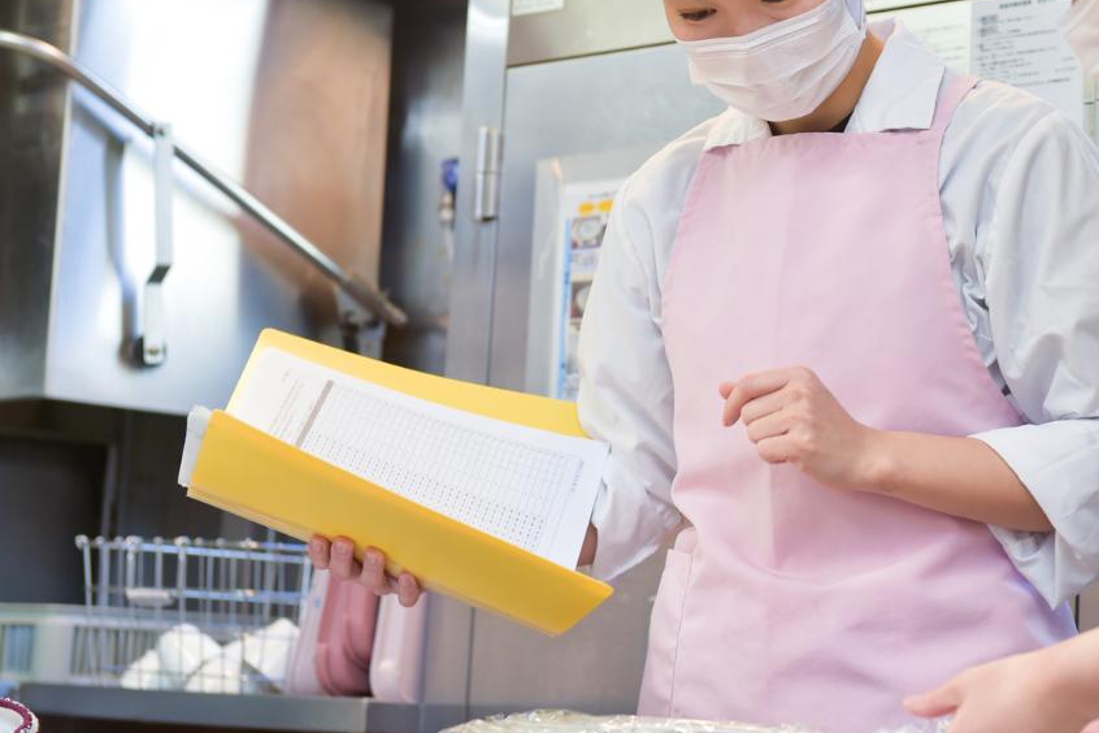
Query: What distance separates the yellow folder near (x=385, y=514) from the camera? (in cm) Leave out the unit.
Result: 197.2
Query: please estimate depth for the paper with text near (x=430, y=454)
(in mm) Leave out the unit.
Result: 2161
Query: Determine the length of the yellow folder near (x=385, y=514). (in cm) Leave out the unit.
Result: 29.2
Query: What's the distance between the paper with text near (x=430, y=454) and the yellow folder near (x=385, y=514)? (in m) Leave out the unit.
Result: 0.191
